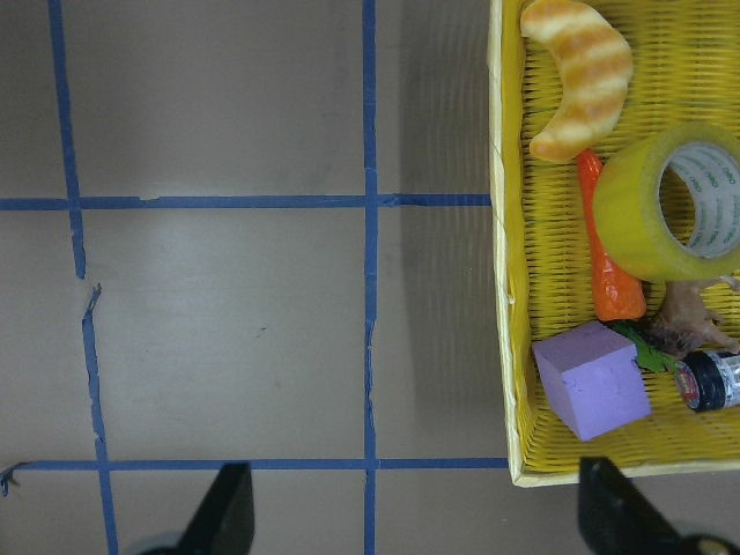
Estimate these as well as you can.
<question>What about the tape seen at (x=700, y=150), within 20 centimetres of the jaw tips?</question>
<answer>Nope</answer>
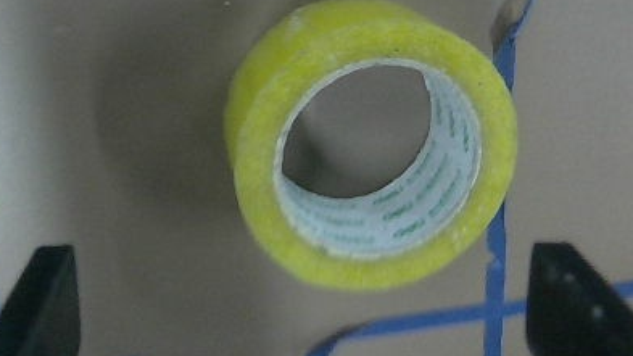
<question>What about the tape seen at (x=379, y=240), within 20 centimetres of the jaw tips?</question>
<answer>Yep</answer>
